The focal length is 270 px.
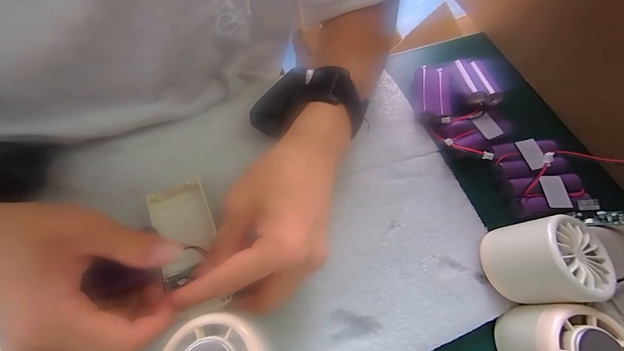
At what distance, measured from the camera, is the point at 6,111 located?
186 mm

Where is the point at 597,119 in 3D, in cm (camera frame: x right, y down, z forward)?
(25.8, -5.1, 24.0)

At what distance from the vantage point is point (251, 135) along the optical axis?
25.5 centimetres

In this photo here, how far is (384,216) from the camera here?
0.23 m

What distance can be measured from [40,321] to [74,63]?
151 millimetres

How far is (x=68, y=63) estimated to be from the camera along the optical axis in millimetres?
170

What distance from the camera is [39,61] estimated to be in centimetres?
16.2

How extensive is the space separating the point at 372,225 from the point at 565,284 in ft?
0.41

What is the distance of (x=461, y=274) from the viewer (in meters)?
0.21

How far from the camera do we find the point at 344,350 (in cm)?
19.0

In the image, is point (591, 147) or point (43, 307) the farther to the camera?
point (591, 147)

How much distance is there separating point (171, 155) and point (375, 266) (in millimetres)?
200

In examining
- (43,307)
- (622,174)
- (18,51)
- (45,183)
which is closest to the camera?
(43,307)

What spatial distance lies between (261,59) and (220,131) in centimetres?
8.3

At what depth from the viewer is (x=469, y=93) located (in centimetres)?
27.3

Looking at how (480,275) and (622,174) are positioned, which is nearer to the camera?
(480,275)

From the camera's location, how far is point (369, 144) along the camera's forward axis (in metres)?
0.26

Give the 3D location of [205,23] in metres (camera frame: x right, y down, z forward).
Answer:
(-0.076, -0.109, 0.191)

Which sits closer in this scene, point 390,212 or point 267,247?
point 267,247

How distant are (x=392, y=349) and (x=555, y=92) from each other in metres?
0.30

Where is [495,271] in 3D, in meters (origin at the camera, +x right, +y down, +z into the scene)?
(0.139, 0.073, 0.201)

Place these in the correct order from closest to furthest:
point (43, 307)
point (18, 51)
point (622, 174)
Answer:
point (43, 307) < point (18, 51) < point (622, 174)

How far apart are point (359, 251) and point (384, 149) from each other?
100 millimetres
